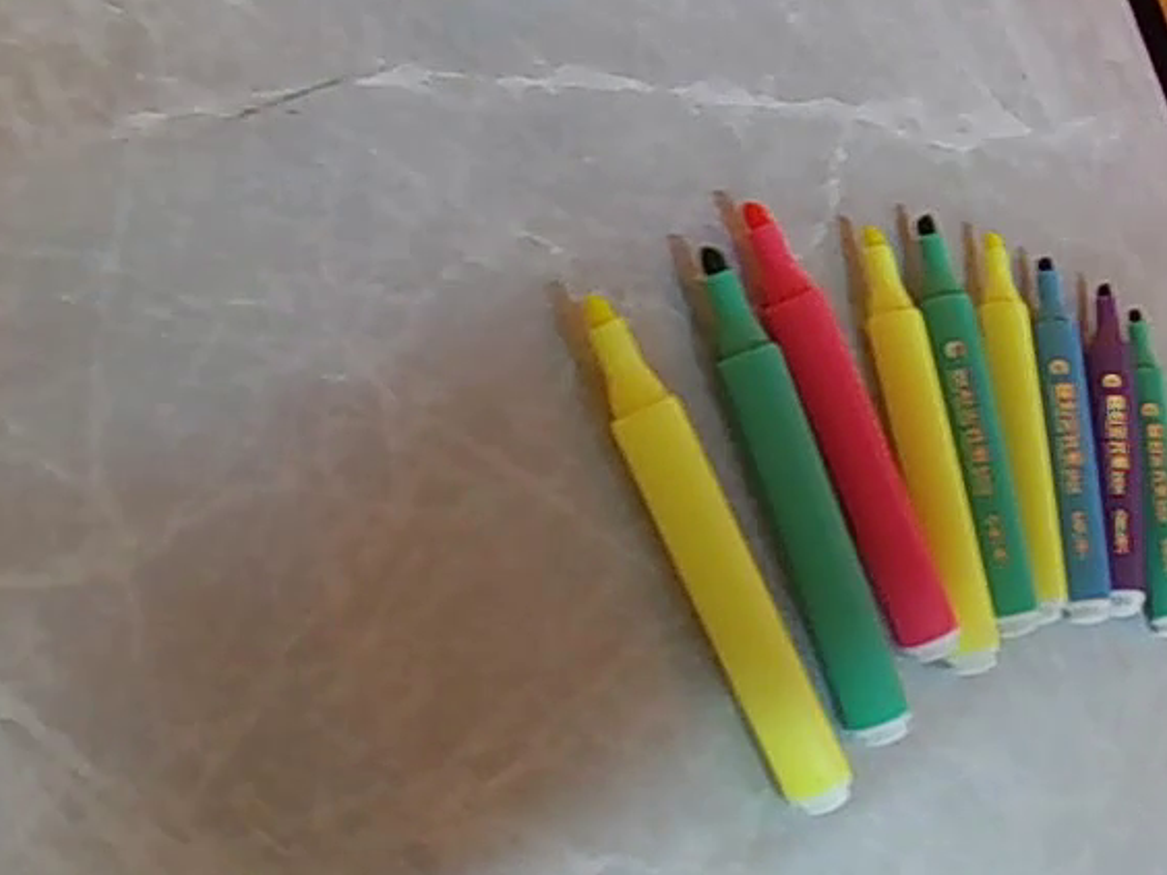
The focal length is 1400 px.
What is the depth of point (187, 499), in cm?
21.6
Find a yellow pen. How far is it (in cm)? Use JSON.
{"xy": [652, 433], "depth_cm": 28.8}
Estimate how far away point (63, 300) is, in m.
0.20
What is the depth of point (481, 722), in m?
0.25
